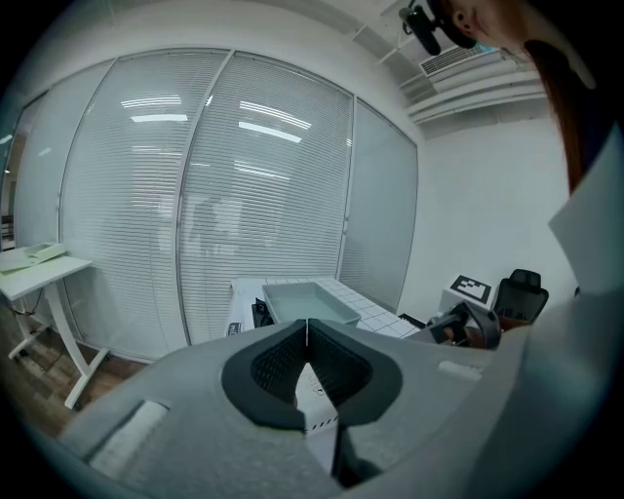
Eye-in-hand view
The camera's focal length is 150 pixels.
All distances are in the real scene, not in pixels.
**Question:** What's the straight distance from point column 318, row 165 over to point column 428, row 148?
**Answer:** 65.5 inches

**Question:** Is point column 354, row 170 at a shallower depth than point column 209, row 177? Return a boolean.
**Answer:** false

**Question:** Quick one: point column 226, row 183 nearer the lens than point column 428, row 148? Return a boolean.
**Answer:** true

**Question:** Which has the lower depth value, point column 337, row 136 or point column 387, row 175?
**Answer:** point column 337, row 136

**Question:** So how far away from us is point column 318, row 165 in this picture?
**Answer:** 35.6 inches

